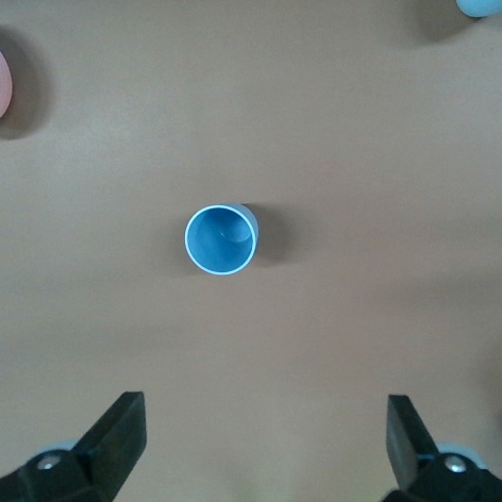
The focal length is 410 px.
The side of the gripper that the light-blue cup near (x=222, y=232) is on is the left.
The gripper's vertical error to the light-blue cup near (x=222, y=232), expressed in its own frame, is 4.4 cm up.
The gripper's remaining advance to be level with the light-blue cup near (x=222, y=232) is 40.4 cm.
